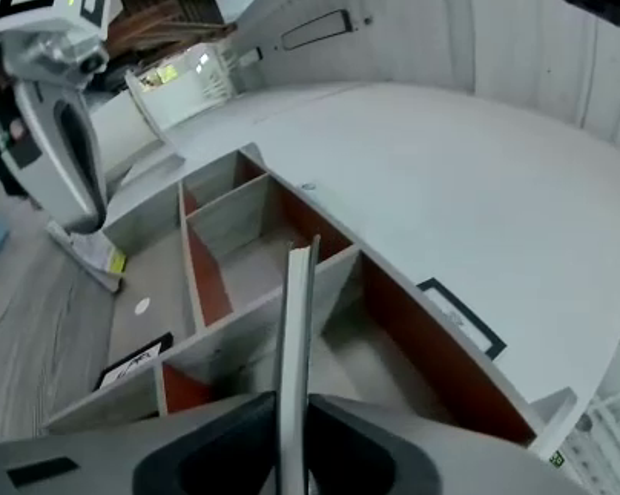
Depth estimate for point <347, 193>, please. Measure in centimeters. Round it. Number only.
61
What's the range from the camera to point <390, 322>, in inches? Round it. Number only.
11
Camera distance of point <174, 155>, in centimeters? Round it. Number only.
170
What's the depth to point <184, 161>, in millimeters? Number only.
1380
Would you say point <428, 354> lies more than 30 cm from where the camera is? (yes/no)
no
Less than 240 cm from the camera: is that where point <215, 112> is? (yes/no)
no
